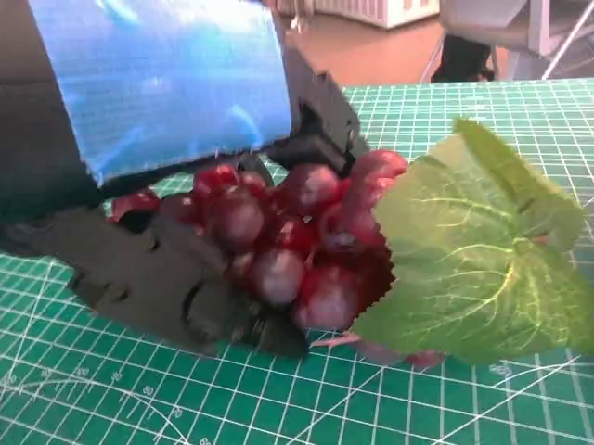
point (470, 67) depth estimate:
169.3 cm.
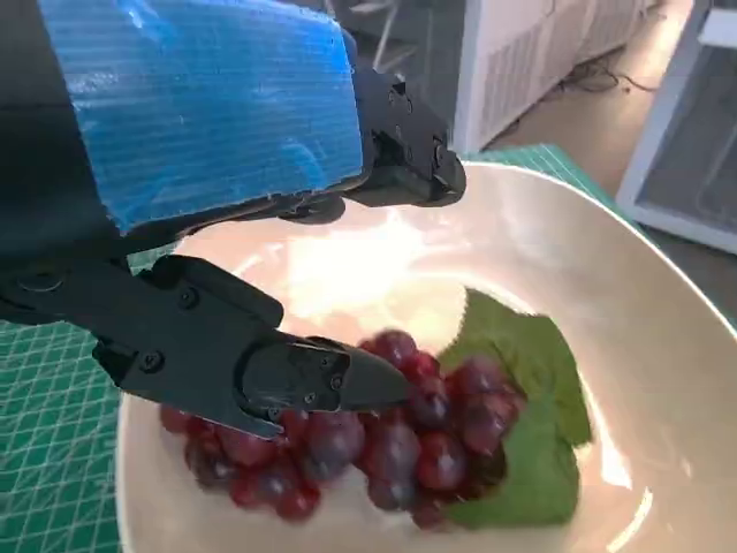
the white plate at (645, 347) depth estimate:
20.8 cm.
